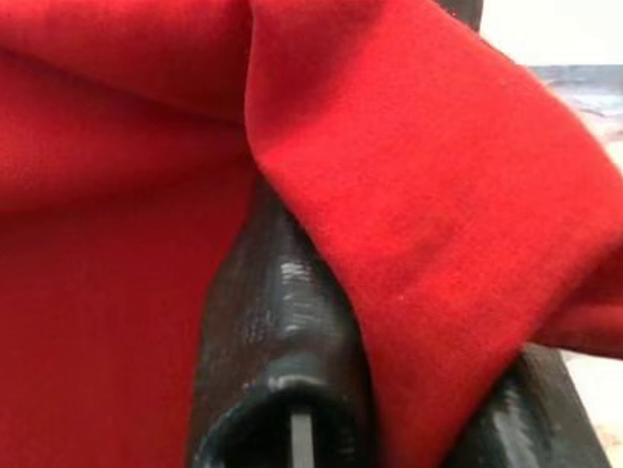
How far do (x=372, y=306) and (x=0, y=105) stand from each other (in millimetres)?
62

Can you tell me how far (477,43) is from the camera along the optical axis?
6.4 cm

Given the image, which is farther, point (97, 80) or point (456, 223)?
point (97, 80)

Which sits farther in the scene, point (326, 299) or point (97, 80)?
point (97, 80)

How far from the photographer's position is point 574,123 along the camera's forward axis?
0.063m

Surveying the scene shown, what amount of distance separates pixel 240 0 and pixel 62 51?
0.091 feet

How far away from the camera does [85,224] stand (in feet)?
0.310

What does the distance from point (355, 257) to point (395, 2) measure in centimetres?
2.8

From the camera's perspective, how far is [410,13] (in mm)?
64

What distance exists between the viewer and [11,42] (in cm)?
7.9

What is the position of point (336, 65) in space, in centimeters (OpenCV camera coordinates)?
(0.3, -1.8, 6.5)

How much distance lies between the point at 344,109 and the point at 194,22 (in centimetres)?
2.0

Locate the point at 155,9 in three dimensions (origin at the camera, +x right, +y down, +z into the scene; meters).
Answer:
(-0.018, -0.026, 0.068)

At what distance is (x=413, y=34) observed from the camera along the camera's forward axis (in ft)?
0.209

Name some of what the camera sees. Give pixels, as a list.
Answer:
- red fabric (439, 171)

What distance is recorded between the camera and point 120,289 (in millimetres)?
98

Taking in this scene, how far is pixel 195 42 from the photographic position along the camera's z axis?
68mm
